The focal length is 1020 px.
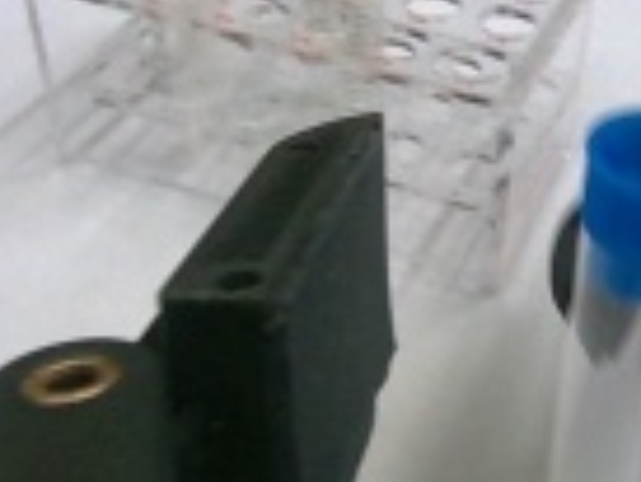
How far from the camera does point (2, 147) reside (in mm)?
367

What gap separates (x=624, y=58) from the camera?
1.305 ft

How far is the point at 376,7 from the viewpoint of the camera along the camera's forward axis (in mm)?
300

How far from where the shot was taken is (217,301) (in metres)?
0.08

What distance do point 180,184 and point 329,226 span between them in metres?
0.26

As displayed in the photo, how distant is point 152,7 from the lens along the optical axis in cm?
30.4

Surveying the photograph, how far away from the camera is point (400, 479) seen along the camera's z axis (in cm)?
26.2

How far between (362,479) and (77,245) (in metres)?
0.12

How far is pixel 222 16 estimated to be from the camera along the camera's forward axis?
0.30m

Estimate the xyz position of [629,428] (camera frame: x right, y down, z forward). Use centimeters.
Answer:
(4.4, 2.7, 14.4)

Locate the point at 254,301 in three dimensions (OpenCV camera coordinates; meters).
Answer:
(-0.004, 0.004, 0.077)

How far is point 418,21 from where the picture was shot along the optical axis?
29.4 centimetres

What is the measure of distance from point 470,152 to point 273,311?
0.694 feet

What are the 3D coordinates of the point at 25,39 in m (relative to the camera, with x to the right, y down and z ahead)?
(-0.109, -0.078, 0.418)

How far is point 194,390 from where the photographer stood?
0.08m
